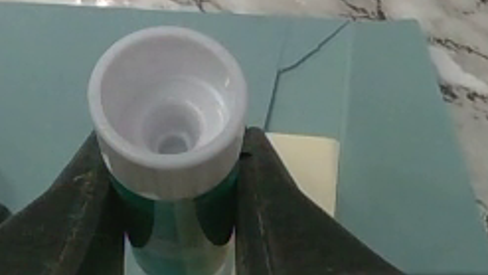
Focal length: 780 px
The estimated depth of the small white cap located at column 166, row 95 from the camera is 109 millimetres.
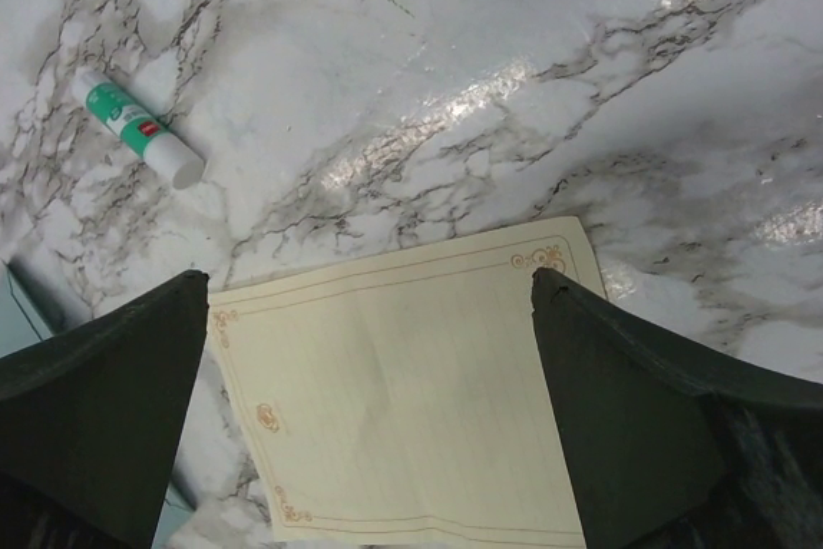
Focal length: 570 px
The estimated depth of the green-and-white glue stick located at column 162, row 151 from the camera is 273 millimetres.
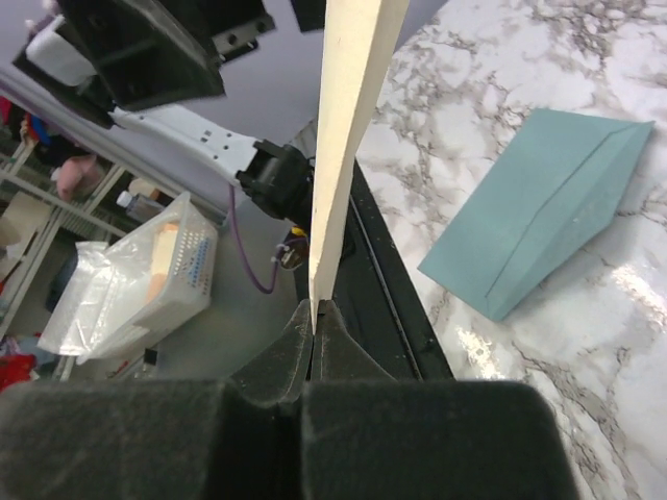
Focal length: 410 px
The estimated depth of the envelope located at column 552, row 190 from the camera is 389 millimetres.
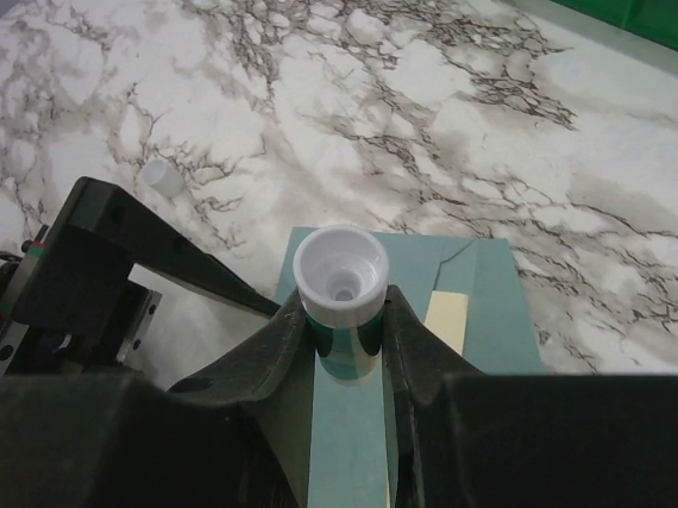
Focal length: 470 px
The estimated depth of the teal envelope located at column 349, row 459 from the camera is 224 millimetres.
